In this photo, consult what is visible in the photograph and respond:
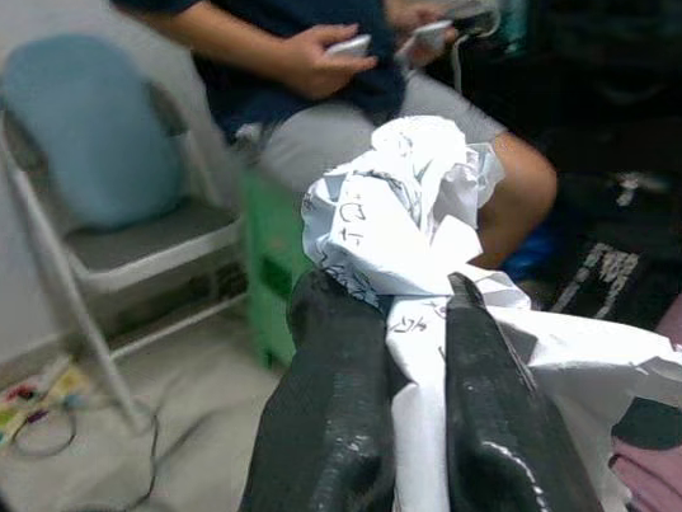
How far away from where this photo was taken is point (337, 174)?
10.2 centimetres

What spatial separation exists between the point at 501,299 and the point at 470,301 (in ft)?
0.085

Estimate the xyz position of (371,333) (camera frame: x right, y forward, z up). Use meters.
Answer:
(0.004, 0.070, -0.011)

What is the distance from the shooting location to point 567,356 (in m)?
0.082

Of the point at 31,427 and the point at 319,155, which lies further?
the point at 31,427

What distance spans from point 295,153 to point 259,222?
0.292 m

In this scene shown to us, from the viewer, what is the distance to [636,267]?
1.008 metres

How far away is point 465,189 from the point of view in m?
0.104

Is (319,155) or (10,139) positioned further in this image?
(10,139)

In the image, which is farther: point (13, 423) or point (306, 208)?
point (13, 423)

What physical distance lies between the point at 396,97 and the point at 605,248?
54.8cm

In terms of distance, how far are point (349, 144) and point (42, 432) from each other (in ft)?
3.119

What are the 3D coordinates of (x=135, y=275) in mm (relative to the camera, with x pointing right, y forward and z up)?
(-405, 1024, -38)

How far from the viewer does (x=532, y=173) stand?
0.822 meters

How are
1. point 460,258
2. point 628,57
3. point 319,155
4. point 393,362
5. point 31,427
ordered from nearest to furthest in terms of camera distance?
1. point 393,362
2. point 460,258
3. point 319,155
4. point 628,57
5. point 31,427

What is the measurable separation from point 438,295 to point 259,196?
0.988 metres

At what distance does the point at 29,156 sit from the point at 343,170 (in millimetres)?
1244

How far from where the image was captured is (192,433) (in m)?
1.099

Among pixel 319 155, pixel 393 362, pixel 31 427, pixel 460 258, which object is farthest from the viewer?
pixel 31 427

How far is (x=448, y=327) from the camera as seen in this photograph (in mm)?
72

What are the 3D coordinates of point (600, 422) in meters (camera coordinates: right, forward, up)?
(0.044, 0.086, -0.028)

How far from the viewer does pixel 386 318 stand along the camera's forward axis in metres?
0.078

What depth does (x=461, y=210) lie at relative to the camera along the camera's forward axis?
104mm
